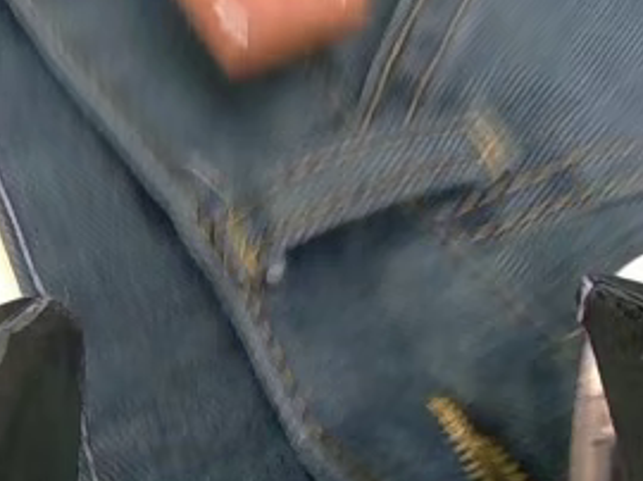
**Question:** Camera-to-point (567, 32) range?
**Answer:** About 16.4 cm

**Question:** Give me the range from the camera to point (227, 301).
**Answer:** About 13.3 cm

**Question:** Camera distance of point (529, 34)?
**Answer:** About 16.3 cm

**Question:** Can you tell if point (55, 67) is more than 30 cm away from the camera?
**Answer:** No

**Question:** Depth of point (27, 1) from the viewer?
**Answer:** About 17.1 cm

